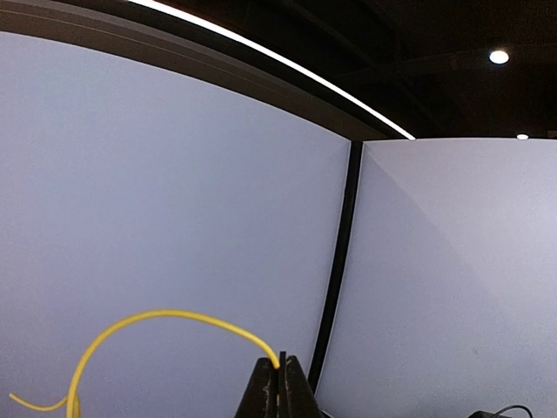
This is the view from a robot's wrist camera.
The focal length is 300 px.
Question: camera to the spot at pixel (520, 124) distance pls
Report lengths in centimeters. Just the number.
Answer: 272.6

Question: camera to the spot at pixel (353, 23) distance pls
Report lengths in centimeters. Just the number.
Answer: 235.0

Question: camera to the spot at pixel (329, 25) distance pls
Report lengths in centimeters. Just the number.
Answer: 221.1

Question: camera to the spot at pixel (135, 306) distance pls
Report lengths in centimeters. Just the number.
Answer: 59.3

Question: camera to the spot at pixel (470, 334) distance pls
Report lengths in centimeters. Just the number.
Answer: 60.0

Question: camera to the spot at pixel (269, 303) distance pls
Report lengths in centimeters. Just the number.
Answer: 82.7

